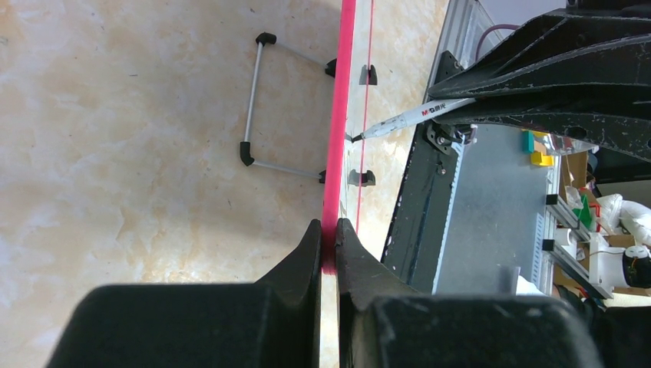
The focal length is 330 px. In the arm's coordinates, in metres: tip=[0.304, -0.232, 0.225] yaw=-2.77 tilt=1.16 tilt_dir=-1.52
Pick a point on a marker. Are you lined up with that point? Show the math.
Marker: at (430, 110)
Spot straight below the gripper: (202, 236)
Offset right in the picture ~ 0.074 m
Offset up in the picture ~ 0.074 m
Picture right, in the arm's axes = (cos(yaw), sin(yaw)) = (cos(-2.77), sin(-2.77)) = (-0.932, -0.363)
Picture up, in the arm's axes = (-sin(yaw), cos(yaw)) = (0.363, -0.932)
Move = offset right * picture right + offset up * picture up = 0.074 * (-0.932, -0.363) + 0.074 * (0.363, -0.932) = (-0.042, -0.096) m
Goal = tip + move = (0.304, -0.232) + (-0.042, -0.096) = (0.262, -0.328) m
Distance to move = sqrt((-0.042)**2 + (-0.096)**2) = 0.105 m
Lined up (within 0.02 m)? 0.105 >= 0.02, so no
